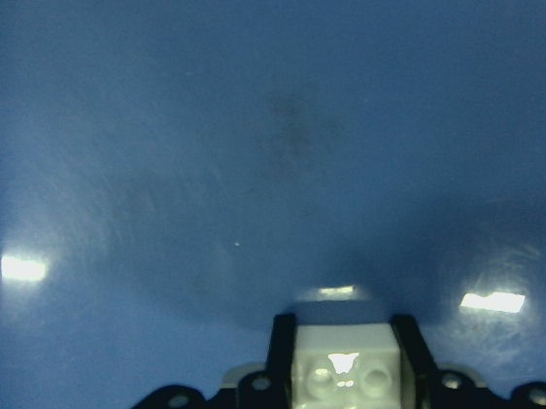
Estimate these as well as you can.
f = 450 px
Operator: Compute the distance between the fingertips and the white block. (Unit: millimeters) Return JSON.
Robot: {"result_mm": 19}
